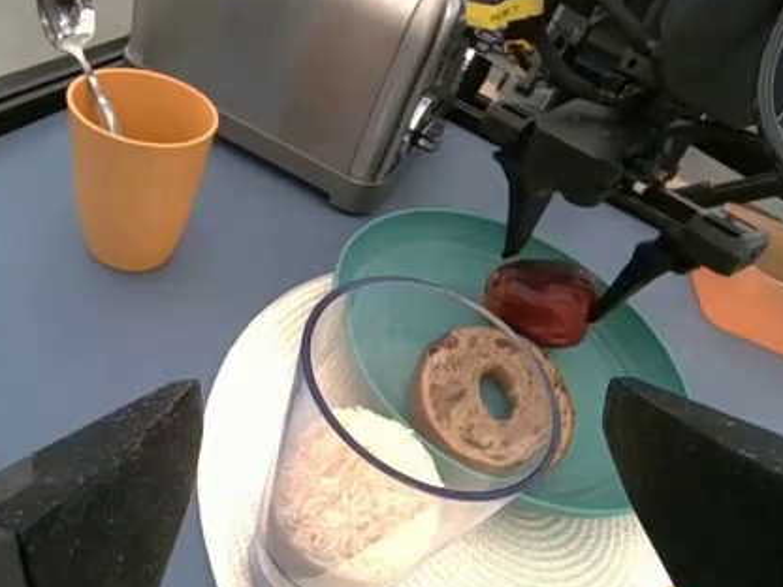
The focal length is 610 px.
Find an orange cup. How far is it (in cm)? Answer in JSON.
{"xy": [134, 166], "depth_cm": 32.1}
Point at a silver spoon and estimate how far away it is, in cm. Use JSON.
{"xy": [76, 31], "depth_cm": 32.0}
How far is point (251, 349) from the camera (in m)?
0.367
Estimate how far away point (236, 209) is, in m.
0.462
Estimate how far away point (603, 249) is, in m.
0.599
